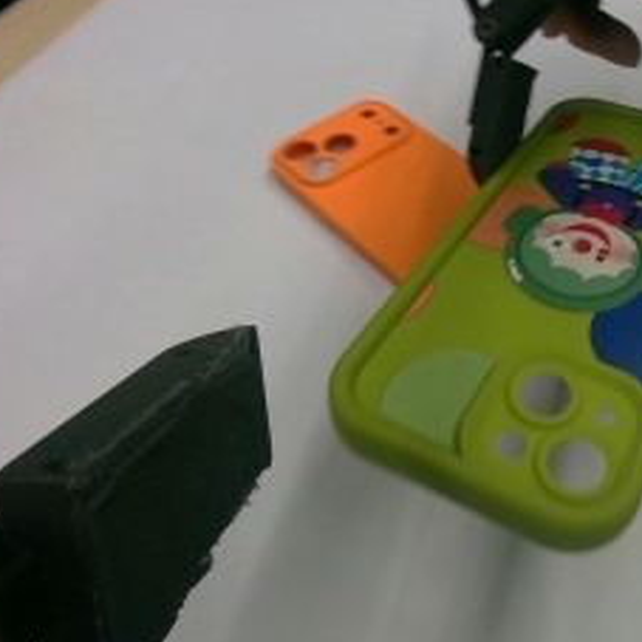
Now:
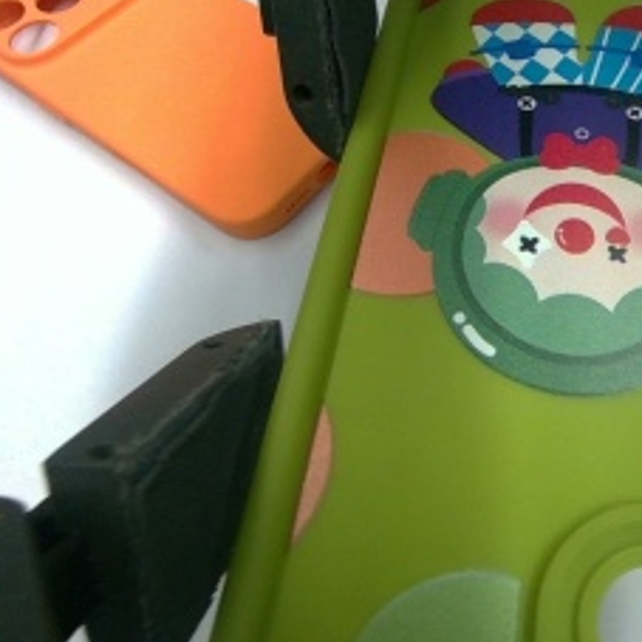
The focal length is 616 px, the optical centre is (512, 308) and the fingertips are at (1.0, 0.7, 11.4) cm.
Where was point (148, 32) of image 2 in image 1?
[397, 173]
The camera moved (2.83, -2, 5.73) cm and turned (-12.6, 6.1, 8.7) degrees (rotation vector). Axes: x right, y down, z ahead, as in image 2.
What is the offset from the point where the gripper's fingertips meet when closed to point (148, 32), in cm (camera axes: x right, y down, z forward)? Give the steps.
Same point in image 1: (397, 173)
Lens distortion: small
Without the rotation = (397, 173) rotated by (12.6, -6.1, -8.7) degrees = (284, 42)
Shift in x = 284 - 148 = 136 px
Pixels from centre = 284 - 512 = -228 px
Depth = (focal length * move right - pixels from centre * move ahead) / shift = (616 * 2.83 - (-228) * 5.73) / 136 = (1743.28 - (-1306.44)) / 136 = 3049.72 / 136 = 22.4 cm
Right of the camera ≈ -13.4 cm
Down from the camera ≈ -10.2 cm
Offset = (right, down, depth) - fingertips = (-13.4, -10.2, 22.4) - (1.0, 0.7, 11.4) = (-14.4, -10.9, 11.0) cm
Between the fingers? no
